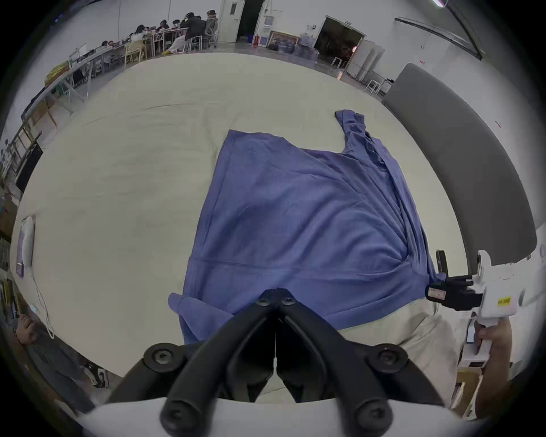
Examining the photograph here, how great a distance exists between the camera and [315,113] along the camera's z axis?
41.0cm

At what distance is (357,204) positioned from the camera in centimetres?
27.5

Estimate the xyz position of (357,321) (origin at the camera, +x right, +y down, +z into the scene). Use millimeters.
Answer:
(125, 154, 190)

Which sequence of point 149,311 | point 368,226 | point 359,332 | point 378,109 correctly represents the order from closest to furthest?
1. point 149,311
2. point 359,332
3. point 368,226
4. point 378,109

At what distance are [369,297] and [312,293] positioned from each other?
0.349ft

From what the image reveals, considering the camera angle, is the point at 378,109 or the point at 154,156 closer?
the point at 154,156

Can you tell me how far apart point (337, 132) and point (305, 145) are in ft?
0.506

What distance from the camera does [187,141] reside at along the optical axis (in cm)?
25.6

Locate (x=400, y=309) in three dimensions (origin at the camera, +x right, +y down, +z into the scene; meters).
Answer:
(0.245, 0.175, 0.217)

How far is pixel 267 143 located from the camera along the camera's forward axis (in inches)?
11.09

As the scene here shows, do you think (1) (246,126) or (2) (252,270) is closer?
(2) (252,270)

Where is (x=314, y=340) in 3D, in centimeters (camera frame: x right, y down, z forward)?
(2.4, 7.2, 7.6)

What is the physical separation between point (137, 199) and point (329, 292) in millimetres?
312

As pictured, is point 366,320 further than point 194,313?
Yes

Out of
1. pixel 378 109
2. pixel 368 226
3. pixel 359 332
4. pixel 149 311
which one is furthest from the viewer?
pixel 378 109

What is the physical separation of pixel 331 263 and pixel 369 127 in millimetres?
576

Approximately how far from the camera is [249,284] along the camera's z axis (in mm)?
179

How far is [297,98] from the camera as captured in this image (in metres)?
0.437

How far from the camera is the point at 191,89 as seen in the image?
0.346 meters

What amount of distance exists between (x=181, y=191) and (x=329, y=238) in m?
0.231

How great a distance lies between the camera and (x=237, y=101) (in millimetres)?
348

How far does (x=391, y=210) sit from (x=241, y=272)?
332 millimetres

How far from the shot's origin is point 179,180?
0.718 ft
